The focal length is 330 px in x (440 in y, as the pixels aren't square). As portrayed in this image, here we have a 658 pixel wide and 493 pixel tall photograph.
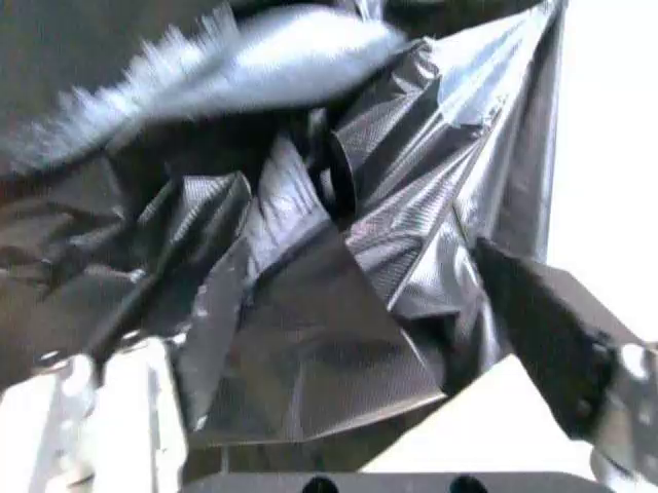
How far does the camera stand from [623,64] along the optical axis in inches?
8.94

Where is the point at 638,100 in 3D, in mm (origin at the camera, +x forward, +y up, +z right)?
(229, 77, 215)

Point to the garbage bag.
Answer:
(308, 309)

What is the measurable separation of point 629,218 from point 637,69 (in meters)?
0.08

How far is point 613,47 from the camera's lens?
0.742 ft

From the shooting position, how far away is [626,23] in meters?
0.23

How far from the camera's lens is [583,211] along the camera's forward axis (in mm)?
236

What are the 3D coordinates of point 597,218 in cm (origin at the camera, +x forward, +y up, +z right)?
(23.6, 1.7, 19.3)

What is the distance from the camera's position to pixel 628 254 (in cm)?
23.8

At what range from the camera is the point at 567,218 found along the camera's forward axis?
0.24m

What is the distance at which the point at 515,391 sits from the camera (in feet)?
0.82

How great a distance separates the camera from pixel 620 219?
236 mm

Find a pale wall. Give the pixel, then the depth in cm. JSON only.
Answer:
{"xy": [606, 154], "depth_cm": 23.2}

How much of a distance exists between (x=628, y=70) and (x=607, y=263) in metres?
0.10
